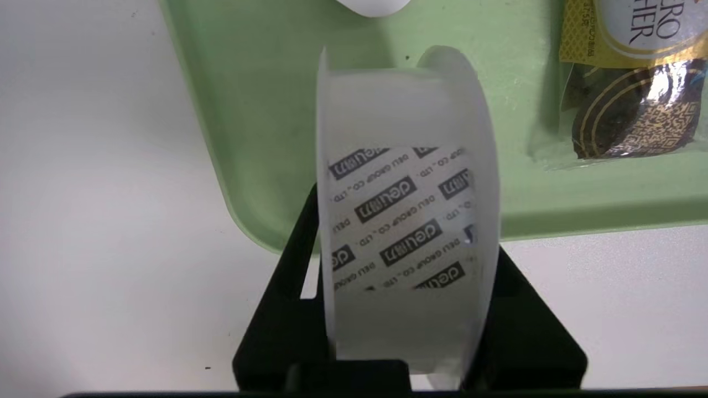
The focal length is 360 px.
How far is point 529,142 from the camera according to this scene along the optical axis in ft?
0.528

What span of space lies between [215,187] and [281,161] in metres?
0.039

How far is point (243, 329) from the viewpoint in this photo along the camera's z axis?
0.736 feet

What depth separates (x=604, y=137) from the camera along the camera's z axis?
0.131 m

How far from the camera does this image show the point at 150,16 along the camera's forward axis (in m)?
0.144

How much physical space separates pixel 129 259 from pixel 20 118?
0.086 metres

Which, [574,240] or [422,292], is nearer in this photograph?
[422,292]

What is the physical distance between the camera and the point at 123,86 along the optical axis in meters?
0.158

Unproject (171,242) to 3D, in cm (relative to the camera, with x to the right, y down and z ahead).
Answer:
(-10.1, 2.3, 19.6)

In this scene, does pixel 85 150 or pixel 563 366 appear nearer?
pixel 563 366

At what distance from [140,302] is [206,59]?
156 mm

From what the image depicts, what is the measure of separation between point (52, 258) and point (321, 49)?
196mm

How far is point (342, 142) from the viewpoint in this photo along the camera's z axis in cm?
7.7

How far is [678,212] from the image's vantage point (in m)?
0.172

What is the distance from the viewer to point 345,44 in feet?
0.474

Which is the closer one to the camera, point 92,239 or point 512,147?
point 512,147

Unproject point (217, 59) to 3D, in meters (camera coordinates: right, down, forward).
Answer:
(-0.057, -0.060, 0.149)

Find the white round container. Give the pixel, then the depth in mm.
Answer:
(406,220), 74 mm
